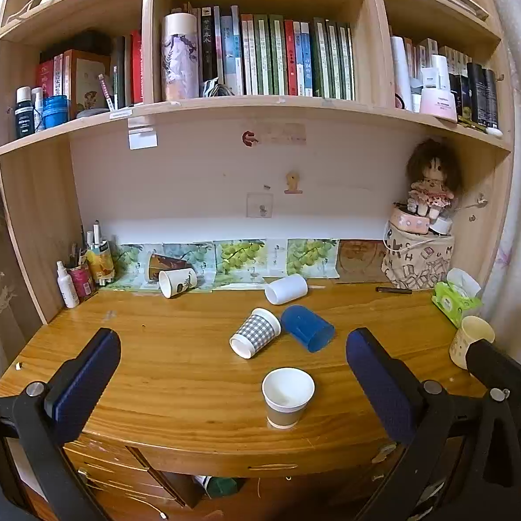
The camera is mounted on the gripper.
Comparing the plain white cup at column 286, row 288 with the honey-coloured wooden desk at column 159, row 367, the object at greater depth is the plain white cup.
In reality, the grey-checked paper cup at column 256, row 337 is 6 cm wide.
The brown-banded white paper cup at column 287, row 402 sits 32 cm from the camera.
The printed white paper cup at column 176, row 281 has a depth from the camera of 67 cm.
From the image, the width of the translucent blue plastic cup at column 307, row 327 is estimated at 6 cm.
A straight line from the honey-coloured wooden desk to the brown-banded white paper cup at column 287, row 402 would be 26 cm long.
